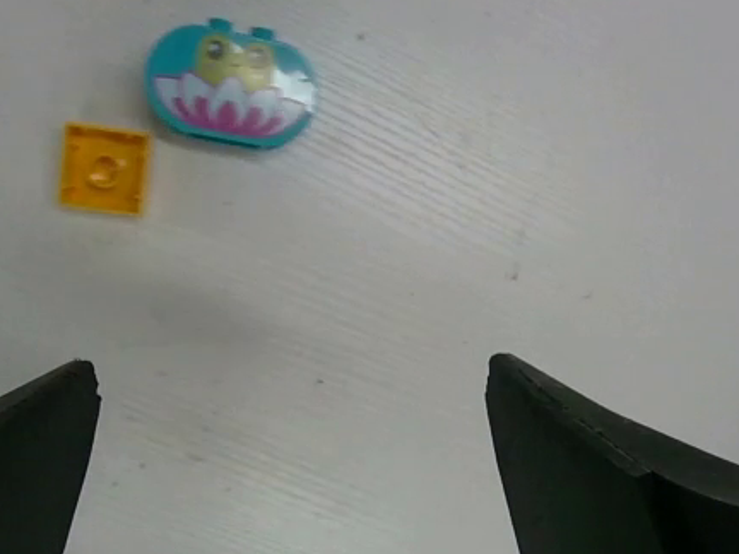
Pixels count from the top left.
farthest of the spot at pixel (x=7, y=175) and the spot at pixel (x=469, y=226) = the spot at pixel (x=469, y=226)
the spot at pixel (x=81, y=546) depth (from camera) = 11.2 inches
depth excess of the spot at pixel (x=703, y=447) over the spot at pixel (x=40, y=534) = 9.2 inches
the spot at pixel (x=633, y=98) depth estimate = 12.3 inches
the spot at pixel (x=26, y=209) range from camera = 10.3 inches
